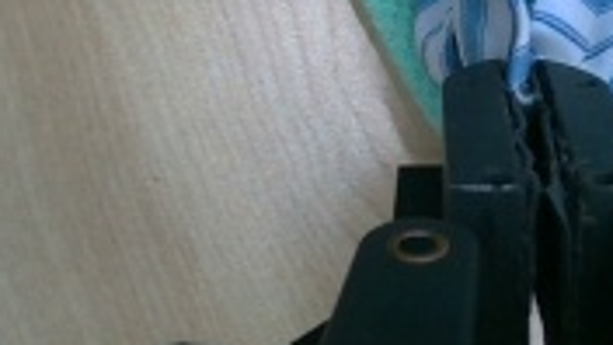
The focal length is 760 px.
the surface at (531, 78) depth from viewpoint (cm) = 9.5
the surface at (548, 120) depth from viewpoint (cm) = 8.7
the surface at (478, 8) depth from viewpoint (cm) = 9.8
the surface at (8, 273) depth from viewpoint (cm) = 12.8
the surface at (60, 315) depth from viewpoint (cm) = 12.8
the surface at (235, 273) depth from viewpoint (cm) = 13.0
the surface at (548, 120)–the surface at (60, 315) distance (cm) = 8.1
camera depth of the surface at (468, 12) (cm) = 10.0
